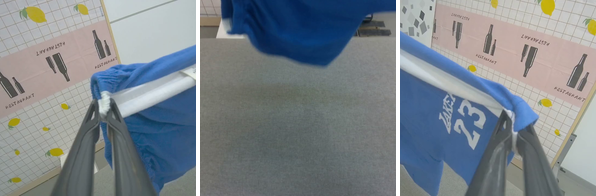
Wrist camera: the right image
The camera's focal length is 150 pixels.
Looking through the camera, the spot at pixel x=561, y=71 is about 799 mm away.
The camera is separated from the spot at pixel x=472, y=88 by 123 mm.
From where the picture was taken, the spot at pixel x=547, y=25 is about 790 mm away.
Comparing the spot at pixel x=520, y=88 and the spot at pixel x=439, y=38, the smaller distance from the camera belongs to the spot at pixel x=520, y=88.
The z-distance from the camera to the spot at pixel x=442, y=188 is 487 mm.
